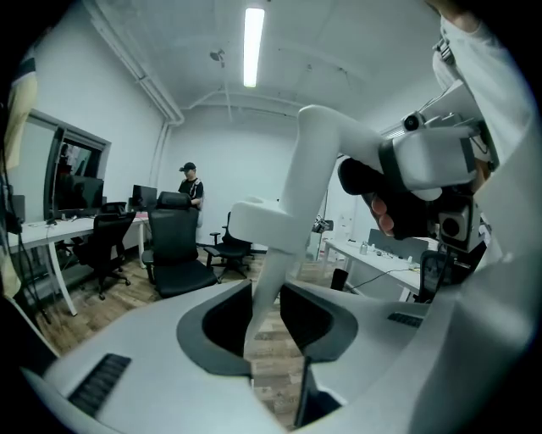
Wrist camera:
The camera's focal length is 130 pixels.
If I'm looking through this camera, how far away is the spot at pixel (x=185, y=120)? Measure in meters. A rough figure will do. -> 2.3 m
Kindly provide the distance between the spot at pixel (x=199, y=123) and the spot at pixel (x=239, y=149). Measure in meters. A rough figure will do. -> 1.2 m
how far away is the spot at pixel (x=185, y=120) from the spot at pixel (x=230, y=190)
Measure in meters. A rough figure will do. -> 2.1 m
